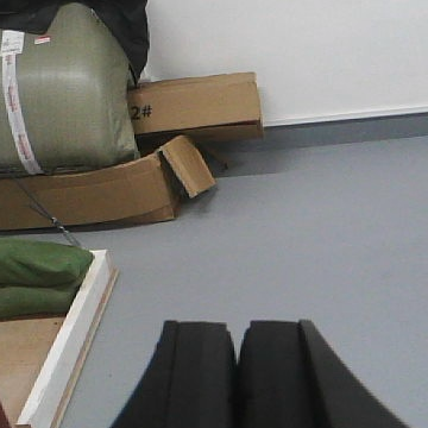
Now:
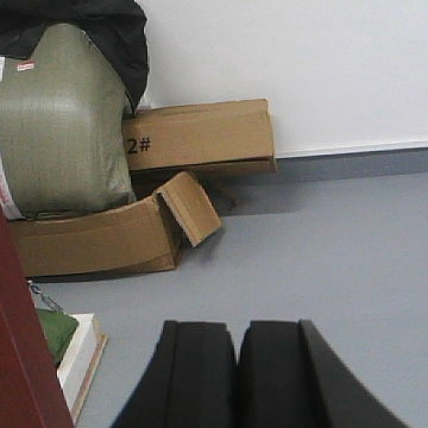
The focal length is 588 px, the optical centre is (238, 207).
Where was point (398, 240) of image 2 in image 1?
[369, 193]
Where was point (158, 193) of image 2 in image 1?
[159, 151]
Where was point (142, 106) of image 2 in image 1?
[143, 79]
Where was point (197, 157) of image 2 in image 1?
[194, 122]
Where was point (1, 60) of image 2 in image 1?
[21, 34]
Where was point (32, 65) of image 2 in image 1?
[48, 40]
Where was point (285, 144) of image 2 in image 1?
[271, 113]
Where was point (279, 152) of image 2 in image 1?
[266, 121]
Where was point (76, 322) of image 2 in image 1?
[92, 256]
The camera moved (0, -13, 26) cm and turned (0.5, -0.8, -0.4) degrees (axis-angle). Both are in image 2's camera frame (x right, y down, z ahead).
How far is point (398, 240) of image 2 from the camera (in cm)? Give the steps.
Same point in image 1: (369, 193)
Lens distortion: small
With the camera's turn undone = (369, 193) rotated by (-0.5, 0.8, 0.4) degrees = (378, 199)
Disparity in y = 199 − 240 = -41 px
Pixels from centre = 199 − 207 = -8 px
Depth = (focal length × move down − pixels from centre × move ahead) / disparity = (588 × (-13) − (-8) × 26) / (-41) = (-7644 − (-208)) / (-41) = -7436 / (-41) = 181.4 cm
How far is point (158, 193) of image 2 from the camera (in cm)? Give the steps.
Same point in image 1: (159, 151)
Lens distortion: small
With the camera's turn undone = (159, 151) rotated by (-0.5, 0.8, 0.4) degrees = (168, 156)
Disparity in y = 156 − 193 = -37 px
Pixels from centre = 156 − 207 = -51 px
Depth = (focal length × move down − pixels from centre × move ahead) / disparity = (588 × (-13) − (-51) × 26) / (-37) = (-7644 − (-1326)) / (-37) = -6318 / (-37) = 170.8 cm
